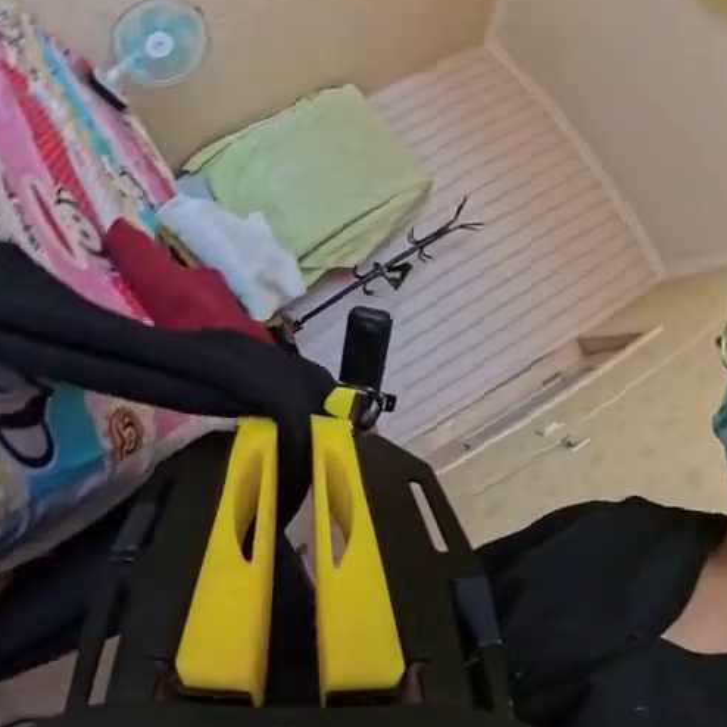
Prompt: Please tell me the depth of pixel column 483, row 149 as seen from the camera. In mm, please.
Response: approx. 2593 mm

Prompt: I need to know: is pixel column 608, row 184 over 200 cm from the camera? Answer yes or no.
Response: yes

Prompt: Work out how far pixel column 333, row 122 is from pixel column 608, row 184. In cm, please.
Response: approx. 193.3 cm

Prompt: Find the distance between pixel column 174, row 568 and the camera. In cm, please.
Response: approx. 6.7 cm

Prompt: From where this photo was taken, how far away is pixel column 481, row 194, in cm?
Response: approx. 259.0 cm

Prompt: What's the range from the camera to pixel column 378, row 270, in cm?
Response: approx. 248.7 cm

